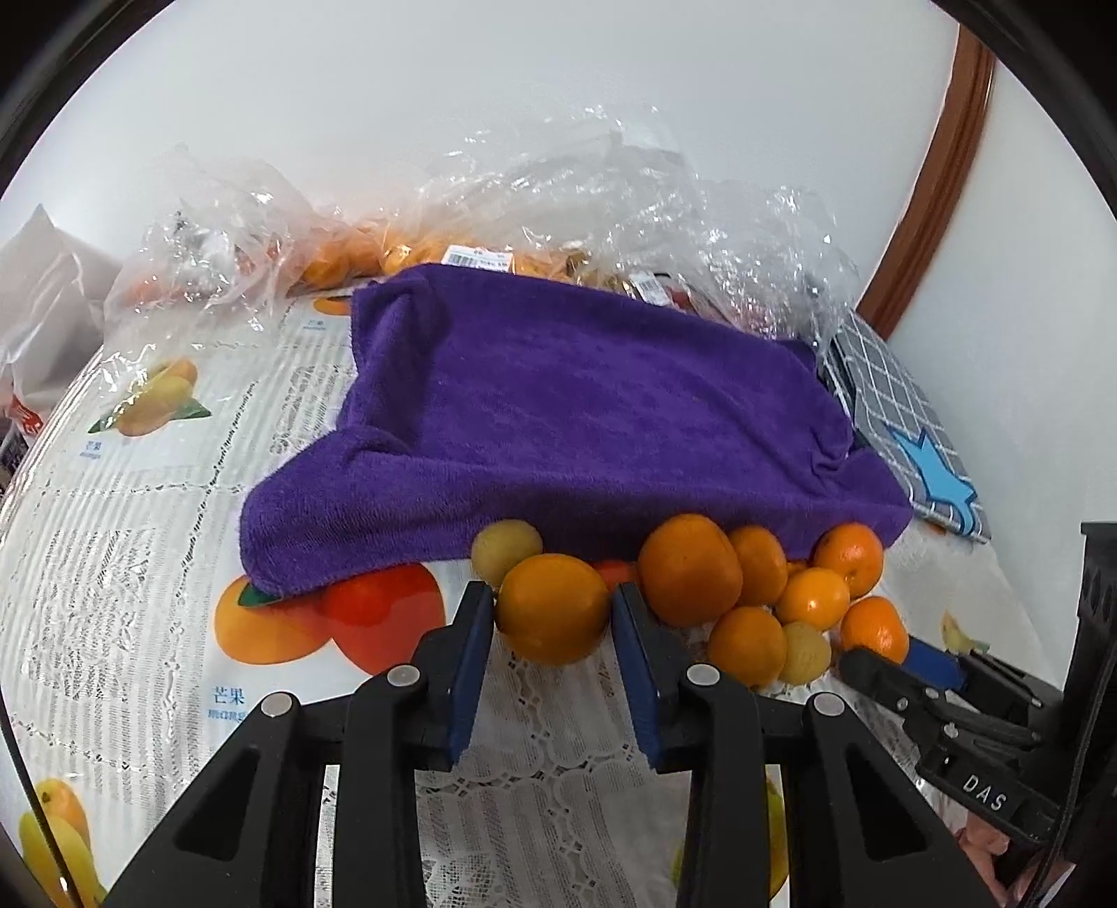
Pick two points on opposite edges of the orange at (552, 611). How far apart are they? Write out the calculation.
Physical size ≈ 3.2 cm
Opposite edges: (547, 665), (558, 554)
Size in the image = √((558 − 547)² + (665 − 554)²) = 112 px
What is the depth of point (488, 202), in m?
0.323
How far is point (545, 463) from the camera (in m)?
0.199
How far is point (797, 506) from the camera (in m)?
0.175
